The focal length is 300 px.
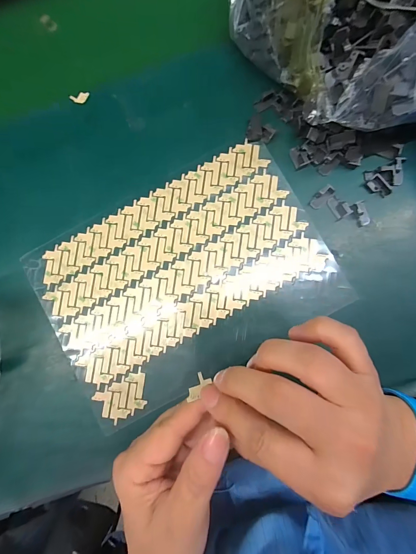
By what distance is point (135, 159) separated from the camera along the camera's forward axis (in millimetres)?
278

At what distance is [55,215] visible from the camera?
28.1 centimetres

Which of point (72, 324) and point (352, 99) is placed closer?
point (352, 99)

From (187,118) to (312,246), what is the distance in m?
0.165

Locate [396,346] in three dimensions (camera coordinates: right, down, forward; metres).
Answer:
(0.158, 0.058, 0.254)

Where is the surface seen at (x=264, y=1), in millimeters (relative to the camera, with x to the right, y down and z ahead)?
(43, -207, 227)

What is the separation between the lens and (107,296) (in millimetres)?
272

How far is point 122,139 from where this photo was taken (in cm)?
28.0

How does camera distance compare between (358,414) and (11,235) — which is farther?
(11,235)

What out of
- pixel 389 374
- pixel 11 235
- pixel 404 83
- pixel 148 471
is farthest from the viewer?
pixel 11 235

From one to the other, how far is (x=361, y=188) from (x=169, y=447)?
25.7 cm

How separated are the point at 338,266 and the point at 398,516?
19.1 cm

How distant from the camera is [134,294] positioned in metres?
0.270

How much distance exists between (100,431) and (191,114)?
29.6cm

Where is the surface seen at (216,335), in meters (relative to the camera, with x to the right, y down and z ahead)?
(0.007, 0.051, 0.263)

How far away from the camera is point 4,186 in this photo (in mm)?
285

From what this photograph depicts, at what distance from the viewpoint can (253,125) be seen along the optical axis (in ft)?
0.892

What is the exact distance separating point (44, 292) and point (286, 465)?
0.241m

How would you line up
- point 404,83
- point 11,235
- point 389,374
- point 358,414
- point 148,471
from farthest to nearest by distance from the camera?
point 11,235 > point 389,374 > point 404,83 > point 148,471 > point 358,414

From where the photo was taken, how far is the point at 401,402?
0.188 metres

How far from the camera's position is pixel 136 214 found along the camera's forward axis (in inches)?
10.83

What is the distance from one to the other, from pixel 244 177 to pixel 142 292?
13.8 centimetres

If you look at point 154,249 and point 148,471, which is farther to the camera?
point 154,249
